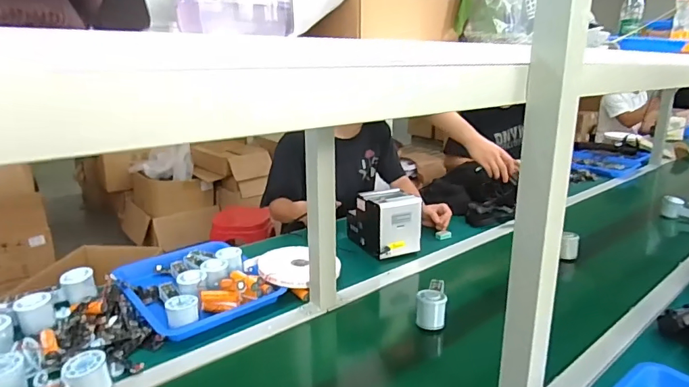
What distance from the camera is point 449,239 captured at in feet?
4.085

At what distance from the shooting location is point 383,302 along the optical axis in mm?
1145

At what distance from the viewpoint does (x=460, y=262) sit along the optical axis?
111.5cm

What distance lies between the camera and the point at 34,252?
246.6cm

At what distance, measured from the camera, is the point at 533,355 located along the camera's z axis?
0.538 metres

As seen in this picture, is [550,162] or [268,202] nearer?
[550,162]

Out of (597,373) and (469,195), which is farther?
(469,195)

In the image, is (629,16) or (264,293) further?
(629,16)

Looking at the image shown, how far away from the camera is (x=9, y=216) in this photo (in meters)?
2.383

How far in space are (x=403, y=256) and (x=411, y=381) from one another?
0.304 m

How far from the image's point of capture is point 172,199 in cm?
279.1

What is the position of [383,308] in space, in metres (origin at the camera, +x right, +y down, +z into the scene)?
(0.098, 0.290, 1.143)

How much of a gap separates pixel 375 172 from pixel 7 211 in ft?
6.530

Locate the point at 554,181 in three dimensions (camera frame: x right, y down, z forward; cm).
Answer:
(22.4, -1.3, 47.5)

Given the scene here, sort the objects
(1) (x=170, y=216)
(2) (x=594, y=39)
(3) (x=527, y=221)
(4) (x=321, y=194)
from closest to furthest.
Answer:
(3) (x=527, y=221)
(2) (x=594, y=39)
(4) (x=321, y=194)
(1) (x=170, y=216)

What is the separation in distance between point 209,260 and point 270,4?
734mm

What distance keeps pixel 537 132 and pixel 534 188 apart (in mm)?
61

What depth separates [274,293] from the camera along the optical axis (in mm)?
922

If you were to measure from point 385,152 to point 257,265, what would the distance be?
2.357ft

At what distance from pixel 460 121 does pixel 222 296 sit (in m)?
0.891

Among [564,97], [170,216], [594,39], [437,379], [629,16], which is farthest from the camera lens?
[170,216]

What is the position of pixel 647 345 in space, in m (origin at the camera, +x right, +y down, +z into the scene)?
(0.527, 0.264, 0.772)

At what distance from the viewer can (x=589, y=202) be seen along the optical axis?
7.690 ft
